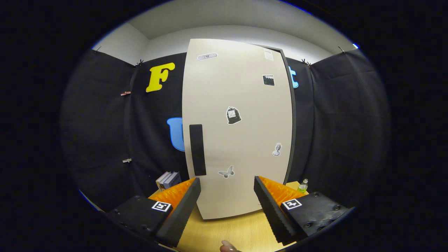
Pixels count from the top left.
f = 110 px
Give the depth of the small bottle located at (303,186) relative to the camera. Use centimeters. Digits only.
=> 48.6
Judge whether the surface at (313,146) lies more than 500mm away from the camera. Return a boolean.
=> true
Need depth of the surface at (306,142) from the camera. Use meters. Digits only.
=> 0.901
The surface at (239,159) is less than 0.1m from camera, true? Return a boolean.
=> false
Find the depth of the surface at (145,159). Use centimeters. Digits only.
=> 73.4
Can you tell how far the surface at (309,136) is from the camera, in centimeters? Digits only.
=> 89.6
